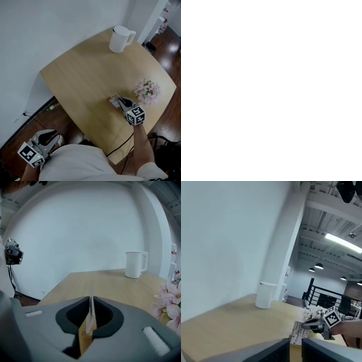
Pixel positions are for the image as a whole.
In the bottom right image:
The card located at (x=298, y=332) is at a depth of 0.4 m.
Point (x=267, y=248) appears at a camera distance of 1.3 m.
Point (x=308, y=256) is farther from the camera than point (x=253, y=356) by 4.1 m.
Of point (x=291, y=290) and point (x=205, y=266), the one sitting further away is point (x=291, y=290).
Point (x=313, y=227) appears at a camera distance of 3.0 m.
